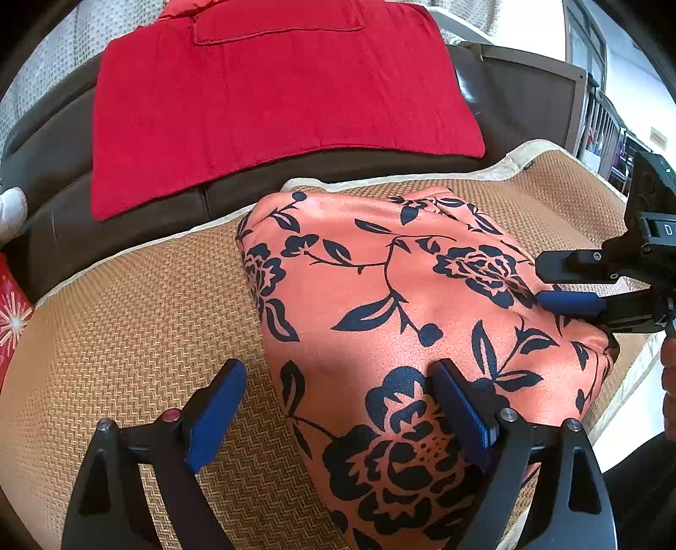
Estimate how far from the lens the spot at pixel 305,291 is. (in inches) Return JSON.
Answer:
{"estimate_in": 6.1}
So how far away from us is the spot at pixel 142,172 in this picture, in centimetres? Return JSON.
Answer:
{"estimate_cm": 32.0}
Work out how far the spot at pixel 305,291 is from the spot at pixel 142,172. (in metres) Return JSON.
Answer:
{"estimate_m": 0.413}
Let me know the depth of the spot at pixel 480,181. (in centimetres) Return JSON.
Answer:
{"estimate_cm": 42.5}
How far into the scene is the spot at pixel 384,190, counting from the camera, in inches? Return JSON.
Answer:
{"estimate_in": 14.5}
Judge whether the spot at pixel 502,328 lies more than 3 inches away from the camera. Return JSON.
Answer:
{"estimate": true}
